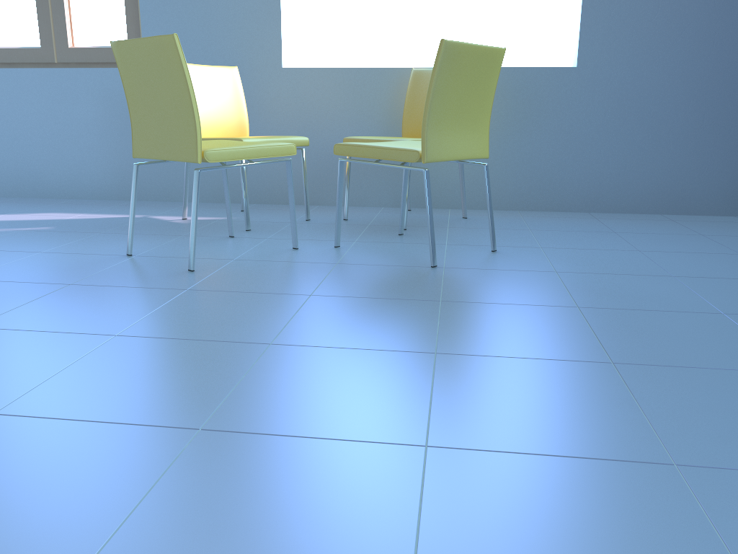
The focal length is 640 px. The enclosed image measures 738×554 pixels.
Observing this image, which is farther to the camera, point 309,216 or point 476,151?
point 309,216

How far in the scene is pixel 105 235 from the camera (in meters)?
2.57

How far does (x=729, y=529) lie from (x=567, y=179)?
268 cm

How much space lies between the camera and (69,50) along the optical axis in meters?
3.50

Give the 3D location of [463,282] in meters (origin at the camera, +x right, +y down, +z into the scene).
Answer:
(0.28, 0.02, 1.89)

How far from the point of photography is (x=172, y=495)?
825mm

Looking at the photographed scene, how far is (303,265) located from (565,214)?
1.66m

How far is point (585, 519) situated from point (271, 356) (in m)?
0.71

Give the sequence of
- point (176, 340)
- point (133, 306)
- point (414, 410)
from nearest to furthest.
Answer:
point (414, 410)
point (176, 340)
point (133, 306)

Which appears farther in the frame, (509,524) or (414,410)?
(414,410)

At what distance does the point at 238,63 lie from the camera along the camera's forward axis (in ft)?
10.9

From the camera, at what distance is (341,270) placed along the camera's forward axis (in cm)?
202

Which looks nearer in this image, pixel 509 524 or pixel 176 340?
pixel 509 524

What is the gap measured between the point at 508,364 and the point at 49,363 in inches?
35.6

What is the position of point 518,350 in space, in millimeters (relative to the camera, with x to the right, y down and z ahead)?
(314, 155, 1342)

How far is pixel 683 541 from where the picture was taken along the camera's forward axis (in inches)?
29.2

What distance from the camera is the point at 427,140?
2009 millimetres

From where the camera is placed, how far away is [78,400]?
109cm

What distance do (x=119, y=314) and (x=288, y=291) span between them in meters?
0.45

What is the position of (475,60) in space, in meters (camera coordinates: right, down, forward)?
(0.34, -0.68, 2.02)

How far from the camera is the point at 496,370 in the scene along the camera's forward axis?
4.06ft

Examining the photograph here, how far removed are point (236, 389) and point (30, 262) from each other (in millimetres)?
1315

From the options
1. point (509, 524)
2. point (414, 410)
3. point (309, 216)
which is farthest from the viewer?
point (309, 216)
